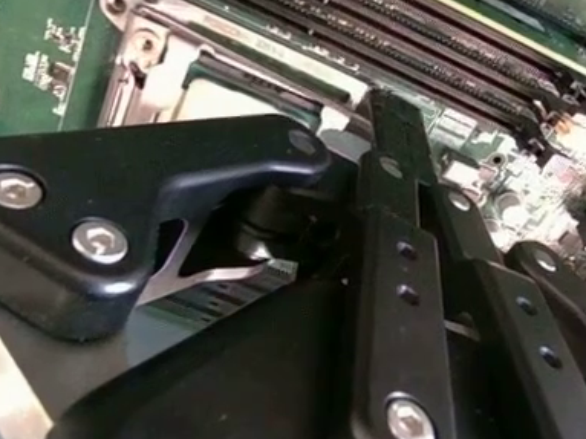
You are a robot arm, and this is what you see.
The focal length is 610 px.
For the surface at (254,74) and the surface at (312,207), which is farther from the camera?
The surface at (254,74).
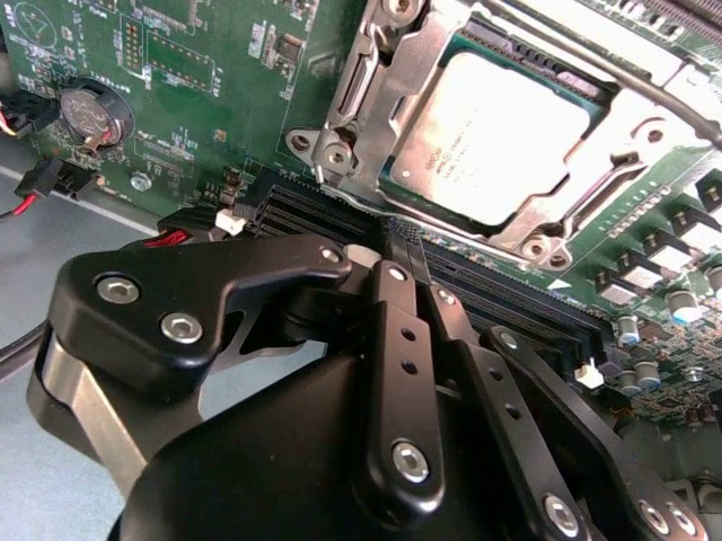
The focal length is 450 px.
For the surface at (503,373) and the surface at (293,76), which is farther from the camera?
The surface at (293,76).
